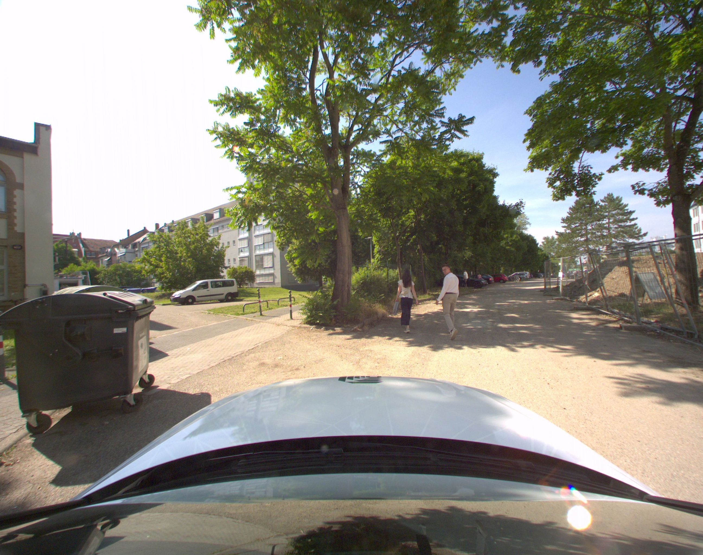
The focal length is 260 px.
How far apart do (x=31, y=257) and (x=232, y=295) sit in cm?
1194

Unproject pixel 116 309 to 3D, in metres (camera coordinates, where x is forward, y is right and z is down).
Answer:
(3.00, -2.74, 0.38)

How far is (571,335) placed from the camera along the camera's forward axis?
5.97 metres

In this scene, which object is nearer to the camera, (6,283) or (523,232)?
(6,283)

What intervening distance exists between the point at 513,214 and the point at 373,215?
14.5 metres

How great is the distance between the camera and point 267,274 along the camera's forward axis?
132ft

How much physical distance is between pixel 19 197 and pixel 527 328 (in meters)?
20.3

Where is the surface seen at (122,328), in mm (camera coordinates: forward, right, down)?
(3030, -2693, 595)

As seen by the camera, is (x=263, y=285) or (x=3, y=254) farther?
(x=263, y=285)

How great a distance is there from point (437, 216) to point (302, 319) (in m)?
11.4

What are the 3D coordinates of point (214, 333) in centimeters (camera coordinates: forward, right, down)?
(766, -412, 164)

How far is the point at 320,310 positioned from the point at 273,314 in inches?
148

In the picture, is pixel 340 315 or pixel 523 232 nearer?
pixel 340 315

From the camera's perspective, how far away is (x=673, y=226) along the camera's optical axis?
22.6 feet

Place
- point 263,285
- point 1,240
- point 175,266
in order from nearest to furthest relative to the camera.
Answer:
point 1,240 → point 175,266 → point 263,285

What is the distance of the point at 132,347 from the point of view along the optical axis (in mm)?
3083

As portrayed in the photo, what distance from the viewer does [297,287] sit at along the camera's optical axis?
40.7 meters

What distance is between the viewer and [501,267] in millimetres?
54936

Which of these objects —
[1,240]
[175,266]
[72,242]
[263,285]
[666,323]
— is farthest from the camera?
[263,285]

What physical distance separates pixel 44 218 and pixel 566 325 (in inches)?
814

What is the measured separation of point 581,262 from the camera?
930 cm

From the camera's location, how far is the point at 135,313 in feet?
10.1

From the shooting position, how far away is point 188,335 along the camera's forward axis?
24.0 feet
